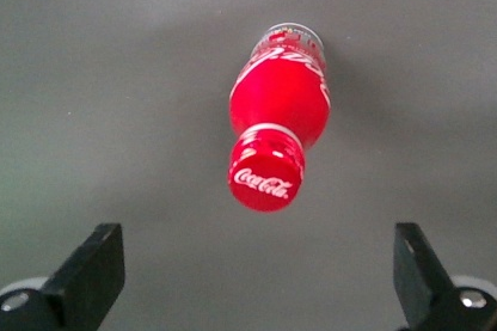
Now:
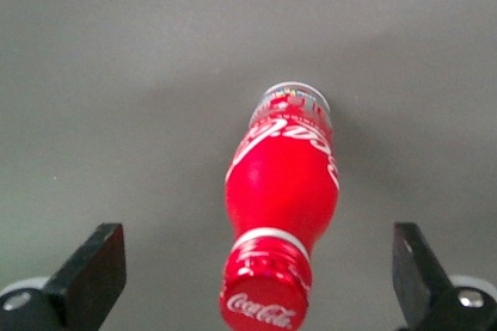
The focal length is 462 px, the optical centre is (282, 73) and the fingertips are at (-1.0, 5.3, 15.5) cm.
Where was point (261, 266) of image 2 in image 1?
[262, 146]
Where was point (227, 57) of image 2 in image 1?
[229, 0]
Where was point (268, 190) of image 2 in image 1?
[267, 97]
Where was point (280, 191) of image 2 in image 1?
[278, 98]
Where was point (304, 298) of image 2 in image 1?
[298, 174]
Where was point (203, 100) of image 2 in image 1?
[207, 40]
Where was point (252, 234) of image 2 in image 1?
[254, 128]
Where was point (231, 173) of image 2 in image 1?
[235, 90]
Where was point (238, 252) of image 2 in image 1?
[242, 141]
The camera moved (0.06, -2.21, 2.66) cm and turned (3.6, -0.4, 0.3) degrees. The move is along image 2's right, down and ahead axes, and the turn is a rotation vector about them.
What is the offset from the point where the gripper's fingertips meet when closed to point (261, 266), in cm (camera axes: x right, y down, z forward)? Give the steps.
Same point in image 1: (262, 146)
Lens distortion: small
Corrected for the turn = (262, 146) rotated by (-3.6, 0.4, -0.3) degrees = (265, 176)
Parallax in y = 176 - 266 = -90 px
Pixels from centre = 176 - 73 = 103 px
Depth = (focal length × move down - pixels from centre × move ahead) / parallax = (462 × (-2.21) - 103 × 2.66) / (-90) = (-1021.02 - 273.98) / (-90) = -1295 / (-90) = 14.4 cm
Right of the camera = (x - centre x) × depth / focal length = (261 - 282) × 14.4 / 462 = -0.7 cm
Down from the camera = (y - centre y) × depth / focal length = (266 - 73) × 14.4 / 462 = 6.0 cm
From the fingertips = (right, down, depth) - fingertips = (-0.7, 6.0, 14.4) - (-1.0, 5.3, 15.5) = (0.3, 0.7, -1.1) cm
Between the fingers? yes
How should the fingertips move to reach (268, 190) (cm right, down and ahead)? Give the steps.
Same point in image 1: (267, 97)
Lens distortion: small
Corrected for the turn = (267, 97) rotated by (-3.6, 0.4, -0.3) degrees = (270, 126)
Parallax in y = 126 - 190 = -64 px
Pixels from centre = 126 - 73 = 53 px
Depth = (focal length × move down - pixels from centre × move ahead) / parallax = (462 × (-2.21) - 53 × 2.66) / (-64) = (-1021.02 - 140.98) / (-64) = -1162 / (-64) = 18.2 cm
Right of the camera = (x - centre x) × depth / focal length = (268 - 282) × 18.2 / 462 = -0.6 cm
Down from the camera = (y - centre y) × depth / focal length = (190 - 73) × 18.2 / 462 = 4.6 cm
From the fingertips = (right, down, depth) - fingertips = (-0.6, 4.6, 18.2) - (-1.0, 5.3, 15.5) = (0.4, -0.7, 2.7) cm
Between the fingers? no
